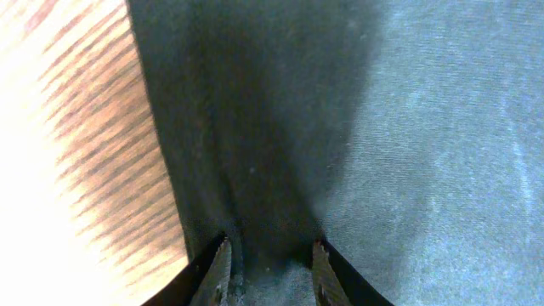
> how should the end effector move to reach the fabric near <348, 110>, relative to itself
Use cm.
right by 2.3 cm / up by 4.8 cm / forward by 0.7 cm
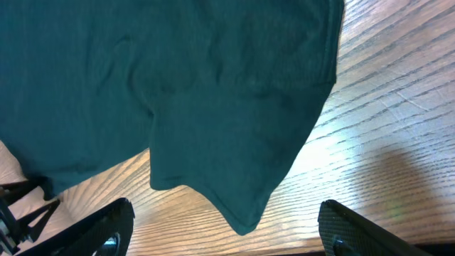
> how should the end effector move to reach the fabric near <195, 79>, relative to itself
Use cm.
left by 3.0 cm / up by 2.1 cm / forward by 14.6 cm
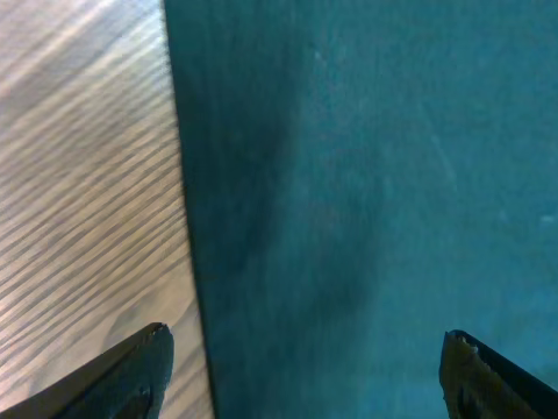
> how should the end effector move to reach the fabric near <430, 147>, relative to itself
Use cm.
right by 5.3 cm / up by 2.5 cm / forward by 8.9 cm
